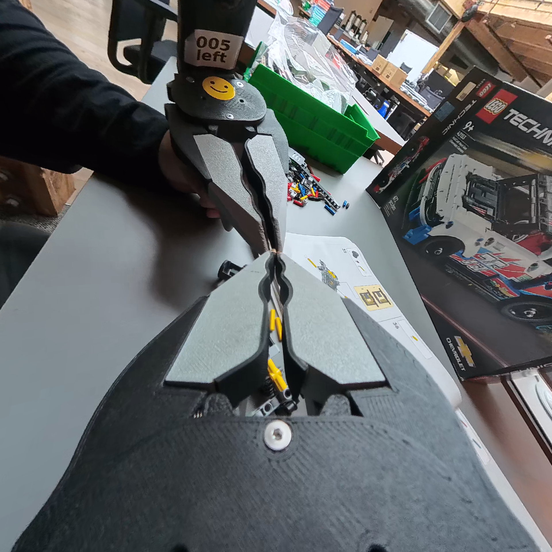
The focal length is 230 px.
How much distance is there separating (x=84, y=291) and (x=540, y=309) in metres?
0.456

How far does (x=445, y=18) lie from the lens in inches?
193.07

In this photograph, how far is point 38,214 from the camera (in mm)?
877

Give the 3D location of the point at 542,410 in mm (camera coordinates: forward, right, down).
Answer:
(356, 408, 206)

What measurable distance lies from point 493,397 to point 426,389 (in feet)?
1.306

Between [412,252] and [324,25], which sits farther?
[324,25]

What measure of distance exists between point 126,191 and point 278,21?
58.2cm

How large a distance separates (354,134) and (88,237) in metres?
0.509

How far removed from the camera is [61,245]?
186 millimetres

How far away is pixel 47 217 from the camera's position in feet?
2.936

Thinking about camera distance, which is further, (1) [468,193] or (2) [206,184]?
(1) [468,193]

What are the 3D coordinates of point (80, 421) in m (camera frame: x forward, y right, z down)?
(0.135, -0.114, 0.085)

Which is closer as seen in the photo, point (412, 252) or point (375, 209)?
point (412, 252)

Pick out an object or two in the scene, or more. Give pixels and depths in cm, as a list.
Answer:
- green bin (313,125): 47.4 cm
- lego box (477,224): 35.0 cm

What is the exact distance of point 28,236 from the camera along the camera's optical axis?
297 millimetres

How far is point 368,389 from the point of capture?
6.3cm

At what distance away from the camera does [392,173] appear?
519 mm

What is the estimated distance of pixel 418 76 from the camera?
360.2cm
